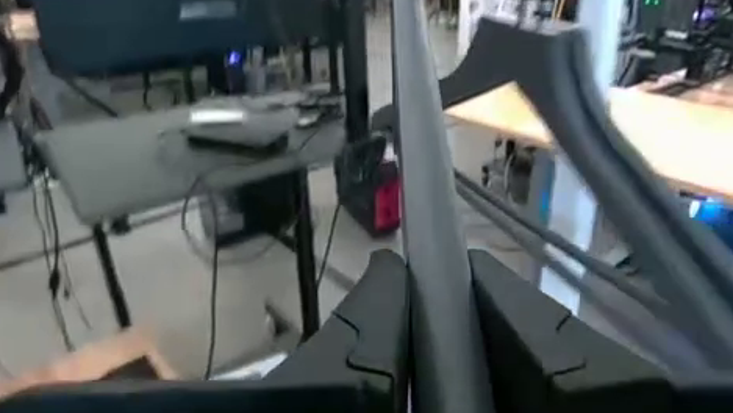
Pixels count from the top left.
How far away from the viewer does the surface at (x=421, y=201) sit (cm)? About 10.5 centimetres.
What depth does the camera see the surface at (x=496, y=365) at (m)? It's about 0.079 metres away.
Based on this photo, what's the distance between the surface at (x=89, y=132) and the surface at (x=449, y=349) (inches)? 46.0 inches or so.
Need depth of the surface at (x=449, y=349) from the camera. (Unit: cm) Somewhere near 8.3 centimetres.
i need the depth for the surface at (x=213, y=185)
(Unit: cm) It's about 86.8 centimetres away.
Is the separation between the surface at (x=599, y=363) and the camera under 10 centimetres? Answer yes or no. Yes
